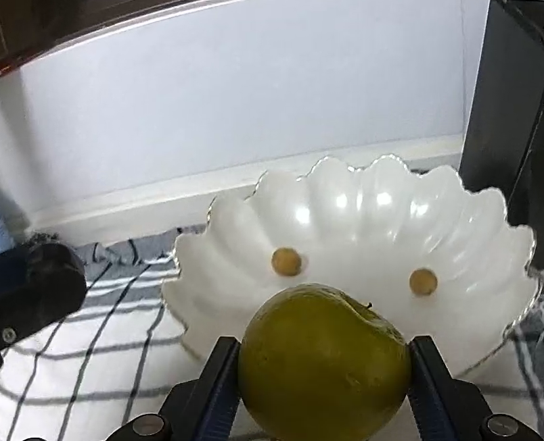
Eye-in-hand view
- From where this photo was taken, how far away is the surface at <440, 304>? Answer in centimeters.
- Close to 31.0 cm.
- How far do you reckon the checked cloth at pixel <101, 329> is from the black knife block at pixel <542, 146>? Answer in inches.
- About 16.8 in.
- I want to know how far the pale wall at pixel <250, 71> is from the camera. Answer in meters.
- Close to 0.424 m.
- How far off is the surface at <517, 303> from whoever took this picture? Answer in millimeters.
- The surface at <517, 303> sits about 232 mm away.
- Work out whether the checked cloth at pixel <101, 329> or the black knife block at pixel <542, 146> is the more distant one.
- That's the checked cloth.
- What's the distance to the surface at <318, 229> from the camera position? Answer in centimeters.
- The surface at <318, 229> sits about 41.5 cm away.
